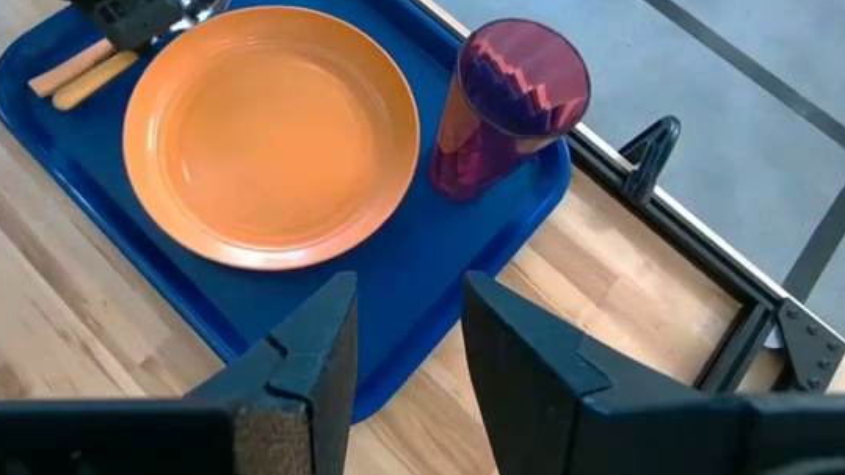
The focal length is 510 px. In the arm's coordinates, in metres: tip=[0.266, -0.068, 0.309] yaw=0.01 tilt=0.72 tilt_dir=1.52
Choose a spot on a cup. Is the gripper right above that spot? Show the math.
Cup: pixel (519, 91)
Where the gripper would land: (360, 367)
Offset right in the image ~ 0.095 m
Offset up in the image ~ 0.161 m
Image right, in the arm's axes = (cos(yaw), sin(yaw)) = (cos(0.01), sin(0.01)) = (1.000, 0.010)
Image up, in the arm's axes = (-sin(yaw), cos(yaw)) = (-0.010, 1.000)
Move = offset right * image right + offset up * image up = 0.095 * (1.000, 0.010) + 0.161 * (-0.010, 1.000) = (0.093, 0.162) m
Target = tip + move = (0.266, -0.068) + (0.093, 0.162) = (0.359, 0.094) m
Length of the move = sqrt(0.093**2 + 0.162**2) = 0.187 m
Lined up (within 0.02 m)? 0.187 >= 0.02, so no
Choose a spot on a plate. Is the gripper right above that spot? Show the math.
Plate: pixel (271, 124)
Where the gripper would land: (360, 367)
Offset right in the image ~ -0.084 m
Offset up in the image ~ 0.211 m
Image right, in the arm's axes = (cos(yaw), sin(yaw)) = (cos(0.01), sin(0.01)) = (1.000, 0.010)
Image up, in the arm's axes = (-sin(yaw), cos(yaw)) = (-0.010, 1.000)
Move = offset right * image right + offset up * image up = -0.084 * (1.000, 0.010) + 0.211 * (-0.010, 1.000) = (-0.086, 0.210) m
Target = tip + move = (0.266, -0.068) + (-0.086, 0.210) = (0.180, 0.142) m
Length of the move = sqrt((-0.086)**2 + 0.210**2) = 0.227 m
Lined up (within 0.02 m)? 0.227 >= 0.02, so no
